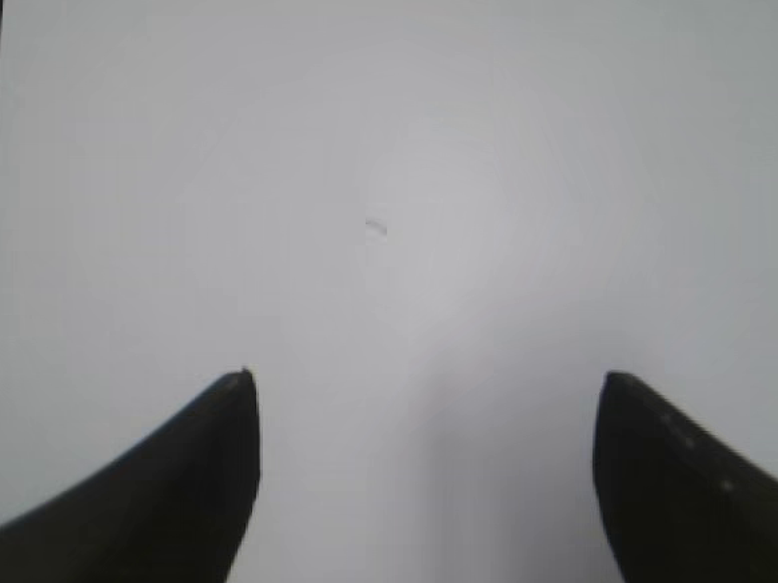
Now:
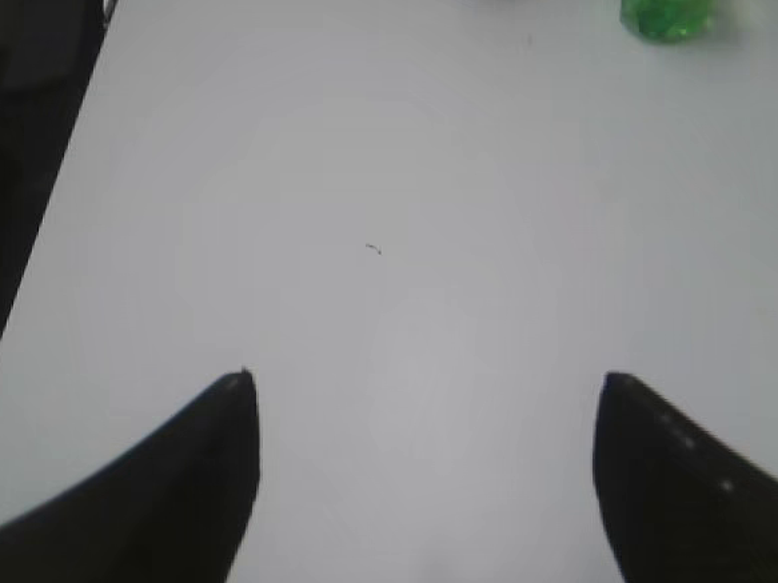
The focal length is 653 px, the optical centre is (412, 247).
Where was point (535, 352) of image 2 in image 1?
[574, 342]
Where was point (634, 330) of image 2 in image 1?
[691, 315]
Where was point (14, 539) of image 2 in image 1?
on the gripper
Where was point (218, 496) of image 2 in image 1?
on the gripper
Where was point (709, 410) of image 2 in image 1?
[770, 412]
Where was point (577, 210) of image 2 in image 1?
[629, 152]
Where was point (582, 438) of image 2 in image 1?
hidden
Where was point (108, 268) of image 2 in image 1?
[82, 243]
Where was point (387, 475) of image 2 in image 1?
[414, 483]
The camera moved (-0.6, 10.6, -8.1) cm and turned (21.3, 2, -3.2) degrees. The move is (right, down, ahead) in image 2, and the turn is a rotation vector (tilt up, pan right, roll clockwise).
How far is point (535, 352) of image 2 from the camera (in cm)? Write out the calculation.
Same point in image 1: (574, 342)
Lens distortion: small
With the camera's turn undone = (574, 342) rotated by (-21.3, -2, 3.2) degrees = (557, 626)
Shift in y = 626 − 352 = 274 px
Pixels from centre = 626 − 247 = 379 px
Depth = (focal length × move down − pixels from centre × move ahead) ÷ shift = (653 × 10.6 − 379 × (-8.1)) ÷ 274 = (6921.8 − (-3069.9)) ÷ 274 = 9991.7 ÷ 274 = 36.5 cm
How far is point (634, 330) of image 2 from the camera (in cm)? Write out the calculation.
Same point in image 1: (691, 315)
Lens distortion: small
With the camera's turn undone = (691, 315) rotated by (-21.3, -2, 3.2) degrees = (684, 598)
Shift in y = 598 − 330 = 268 px
Pixels from centre = 598 − 247 = 351 px
Depth = (focal length × move down − pixels from centre × move ahead) ÷ shift = (653 × 10.6 − 351 × (-8.1)) ÷ 268 = (6921.8 − (-2843.1)) ÷ 268 = 9764.9 ÷ 268 = 36.4 cm
